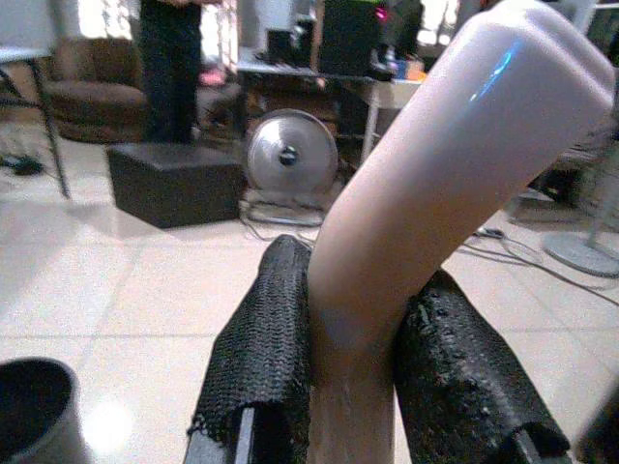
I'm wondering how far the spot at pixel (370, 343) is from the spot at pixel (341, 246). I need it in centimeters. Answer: roughly 1.9 centimetres
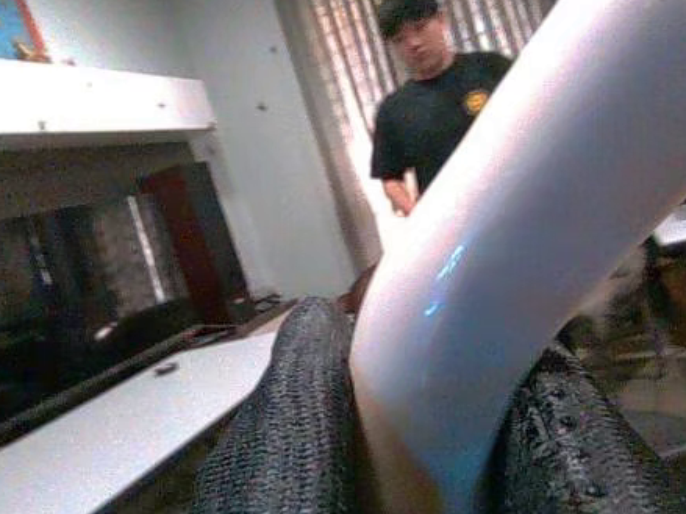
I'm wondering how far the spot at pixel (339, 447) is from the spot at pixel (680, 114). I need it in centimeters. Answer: roughly 4.9 centimetres
